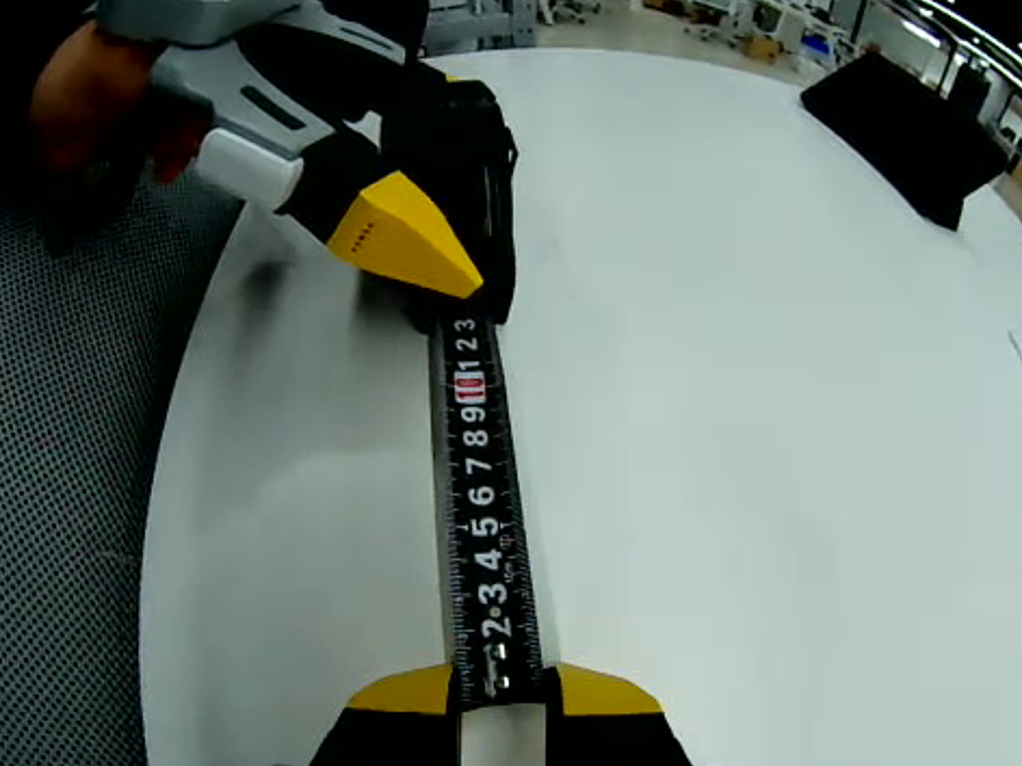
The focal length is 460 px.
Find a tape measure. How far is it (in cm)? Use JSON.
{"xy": [496, 658], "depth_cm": 10.6}
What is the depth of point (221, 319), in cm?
20.0
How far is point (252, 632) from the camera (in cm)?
13.3
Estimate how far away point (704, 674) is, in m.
0.123
